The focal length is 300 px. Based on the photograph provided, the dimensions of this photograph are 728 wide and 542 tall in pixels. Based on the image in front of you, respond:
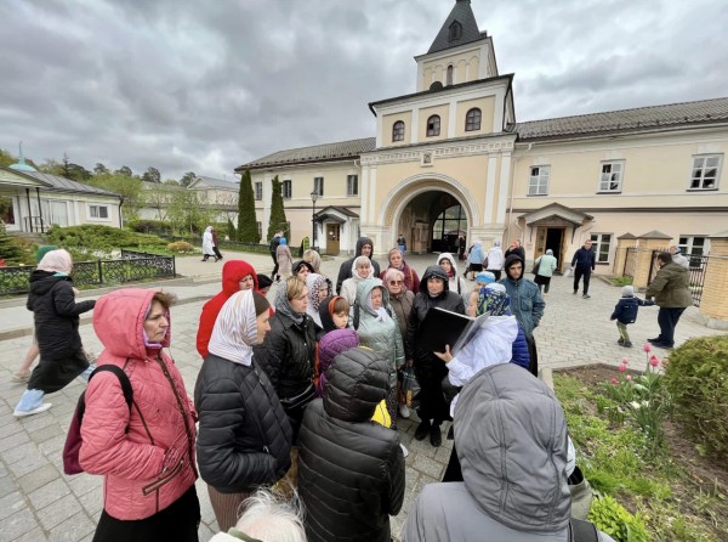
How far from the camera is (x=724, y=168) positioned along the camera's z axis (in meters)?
14.3

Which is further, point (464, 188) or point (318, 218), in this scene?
point (318, 218)

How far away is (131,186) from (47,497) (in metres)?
47.9

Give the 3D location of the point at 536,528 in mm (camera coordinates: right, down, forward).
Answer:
(529, 785, 918)

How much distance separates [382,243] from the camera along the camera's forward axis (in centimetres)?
2141

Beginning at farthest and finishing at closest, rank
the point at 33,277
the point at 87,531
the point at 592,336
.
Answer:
1. the point at 592,336
2. the point at 33,277
3. the point at 87,531

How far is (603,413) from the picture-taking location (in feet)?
11.0

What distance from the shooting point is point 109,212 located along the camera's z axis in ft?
82.3

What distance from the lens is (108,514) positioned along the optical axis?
4.70 ft

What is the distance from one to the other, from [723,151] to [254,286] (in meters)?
22.2

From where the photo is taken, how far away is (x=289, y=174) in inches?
1047

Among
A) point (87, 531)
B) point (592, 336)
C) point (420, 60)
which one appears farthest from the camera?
point (420, 60)

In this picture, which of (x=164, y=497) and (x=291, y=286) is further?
(x=291, y=286)

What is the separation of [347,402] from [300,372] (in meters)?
0.95

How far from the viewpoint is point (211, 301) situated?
2.71 m

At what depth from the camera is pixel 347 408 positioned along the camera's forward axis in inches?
54.6

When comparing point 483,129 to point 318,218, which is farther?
point 318,218

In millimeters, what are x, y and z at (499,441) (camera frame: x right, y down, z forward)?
(425, 536, 943)

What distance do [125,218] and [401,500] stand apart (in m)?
46.9

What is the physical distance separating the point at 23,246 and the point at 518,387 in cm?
1789

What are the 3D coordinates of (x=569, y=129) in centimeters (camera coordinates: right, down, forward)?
(1251, -860, 1827)

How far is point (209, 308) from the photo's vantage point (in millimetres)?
2625

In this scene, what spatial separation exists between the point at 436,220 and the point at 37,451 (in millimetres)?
29025
